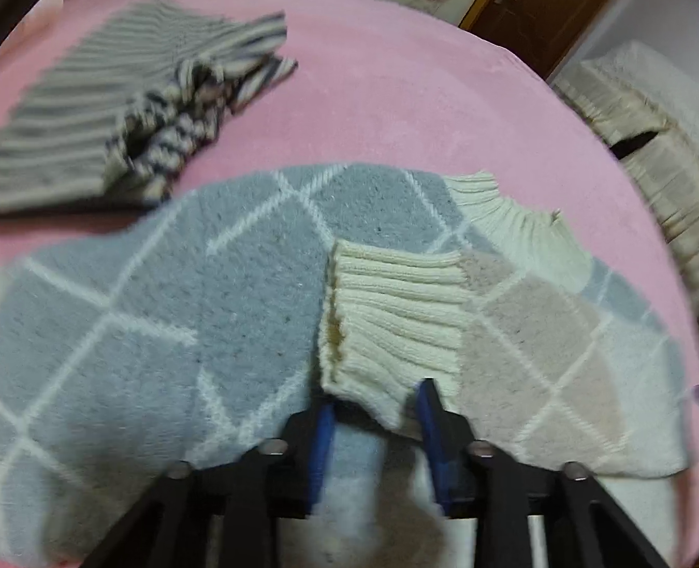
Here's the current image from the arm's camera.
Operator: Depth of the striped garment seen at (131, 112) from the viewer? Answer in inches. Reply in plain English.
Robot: The striped garment seen at (131, 112) appears at a camera distance of 4.4 in.
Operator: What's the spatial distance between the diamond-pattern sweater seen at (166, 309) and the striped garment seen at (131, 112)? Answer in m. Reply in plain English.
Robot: distance from the diamond-pattern sweater seen at (166, 309) to the striped garment seen at (131, 112) is roughly 0.101 m
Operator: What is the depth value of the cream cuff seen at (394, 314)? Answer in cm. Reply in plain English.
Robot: The cream cuff seen at (394, 314) appears at a camera distance of 13.4 cm.
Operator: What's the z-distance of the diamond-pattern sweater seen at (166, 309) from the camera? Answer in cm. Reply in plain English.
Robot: The diamond-pattern sweater seen at (166, 309) sits 10.9 cm from the camera.
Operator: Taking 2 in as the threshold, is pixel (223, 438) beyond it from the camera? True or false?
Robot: true
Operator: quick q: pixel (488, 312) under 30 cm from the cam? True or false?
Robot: true
